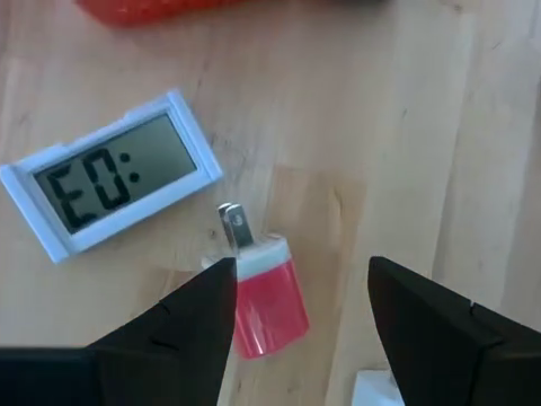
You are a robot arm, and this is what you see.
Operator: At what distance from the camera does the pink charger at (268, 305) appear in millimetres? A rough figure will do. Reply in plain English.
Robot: Close to 120 mm.
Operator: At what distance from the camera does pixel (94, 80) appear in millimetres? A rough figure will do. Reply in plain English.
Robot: Close to 127 mm.
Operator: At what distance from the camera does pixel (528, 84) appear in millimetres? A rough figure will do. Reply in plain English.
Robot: Close to 180 mm.
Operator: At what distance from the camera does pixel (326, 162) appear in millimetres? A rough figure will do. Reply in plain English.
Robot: Close to 152 mm.
